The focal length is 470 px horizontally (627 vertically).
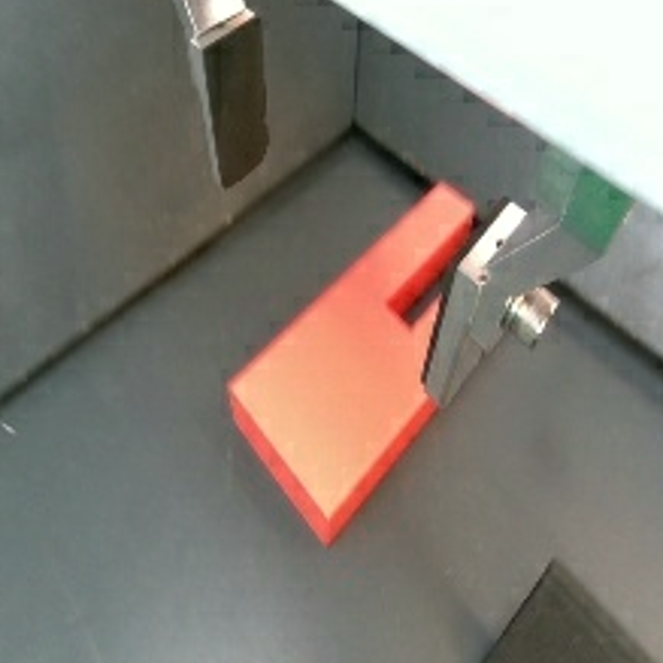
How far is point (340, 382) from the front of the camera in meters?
0.206

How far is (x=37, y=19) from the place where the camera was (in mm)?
219

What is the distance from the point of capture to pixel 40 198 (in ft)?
0.728

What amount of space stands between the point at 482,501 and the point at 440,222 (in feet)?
0.362

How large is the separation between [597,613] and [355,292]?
0.135 metres

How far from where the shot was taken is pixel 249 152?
0.159 metres

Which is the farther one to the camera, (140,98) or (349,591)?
(140,98)

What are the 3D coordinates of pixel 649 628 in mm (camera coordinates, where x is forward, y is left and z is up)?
(186, -123, -87)

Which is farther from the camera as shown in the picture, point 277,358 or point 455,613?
point 277,358

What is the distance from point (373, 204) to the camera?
0.978ft

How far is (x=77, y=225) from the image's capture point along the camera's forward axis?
0.231 meters

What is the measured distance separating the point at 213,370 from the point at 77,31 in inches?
5.62

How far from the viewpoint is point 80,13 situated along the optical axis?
0.229m

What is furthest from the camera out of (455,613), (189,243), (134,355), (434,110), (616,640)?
(434,110)

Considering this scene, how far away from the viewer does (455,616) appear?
7.29 inches

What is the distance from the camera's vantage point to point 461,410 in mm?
229

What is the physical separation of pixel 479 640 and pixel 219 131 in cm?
16.8

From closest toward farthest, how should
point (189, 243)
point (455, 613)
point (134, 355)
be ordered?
point (455, 613) → point (134, 355) → point (189, 243)

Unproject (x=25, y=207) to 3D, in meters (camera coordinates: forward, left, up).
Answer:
(0.219, 0.146, 0.045)

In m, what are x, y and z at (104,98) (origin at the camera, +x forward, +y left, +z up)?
(0.236, 0.116, 0.089)

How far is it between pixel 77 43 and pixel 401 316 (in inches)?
7.59

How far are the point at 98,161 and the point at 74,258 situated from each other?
39 mm

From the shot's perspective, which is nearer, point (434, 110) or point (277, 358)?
point (277, 358)
